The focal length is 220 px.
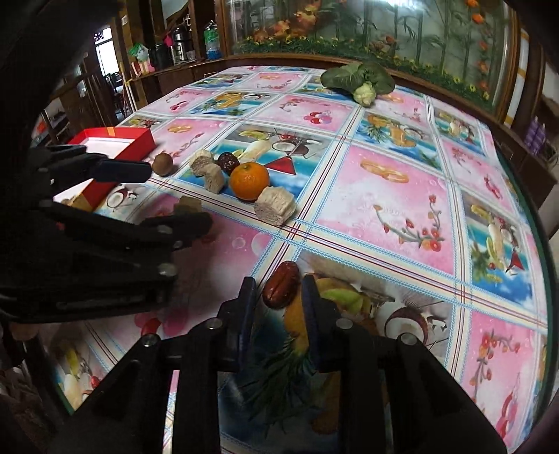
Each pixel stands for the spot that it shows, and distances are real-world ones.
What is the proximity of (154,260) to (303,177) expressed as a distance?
0.490ft

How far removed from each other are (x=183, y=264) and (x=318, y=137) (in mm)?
202

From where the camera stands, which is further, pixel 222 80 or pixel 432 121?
pixel 222 80

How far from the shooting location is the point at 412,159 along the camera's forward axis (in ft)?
0.70

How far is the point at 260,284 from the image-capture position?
0.13m

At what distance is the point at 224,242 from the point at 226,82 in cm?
48.1

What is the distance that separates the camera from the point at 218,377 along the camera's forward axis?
0.309 feet

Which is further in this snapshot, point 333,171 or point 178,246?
point 333,171

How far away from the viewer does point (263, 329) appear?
0.370ft

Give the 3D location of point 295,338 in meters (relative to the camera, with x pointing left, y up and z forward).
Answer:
(-0.010, -0.060, 0.109)

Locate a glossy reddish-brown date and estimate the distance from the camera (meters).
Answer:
(280,285), 0.117 meters

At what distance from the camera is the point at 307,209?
0.17 meters

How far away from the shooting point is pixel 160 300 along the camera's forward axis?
0.238 feet

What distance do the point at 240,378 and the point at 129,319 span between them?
0.09m

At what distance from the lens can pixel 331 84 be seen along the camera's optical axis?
0.35 metres

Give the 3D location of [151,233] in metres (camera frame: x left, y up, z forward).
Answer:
(0.054, -0.001, 0.082)

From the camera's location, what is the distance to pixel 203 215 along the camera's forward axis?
0.409 feet

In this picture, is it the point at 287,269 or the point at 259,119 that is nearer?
the point at 287,269
